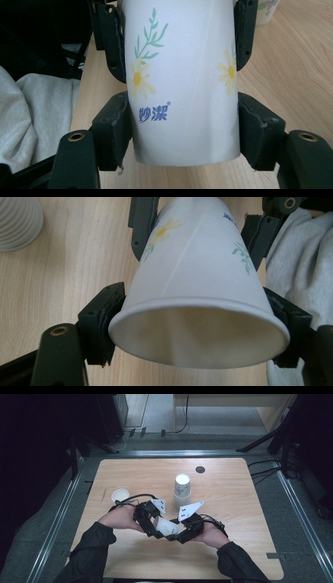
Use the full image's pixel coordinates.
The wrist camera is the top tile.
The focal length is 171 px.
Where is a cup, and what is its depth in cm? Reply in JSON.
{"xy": [185, 79], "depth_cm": 6.8}
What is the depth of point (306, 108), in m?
0.183
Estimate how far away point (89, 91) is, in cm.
24.9
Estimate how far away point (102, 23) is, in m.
0.086
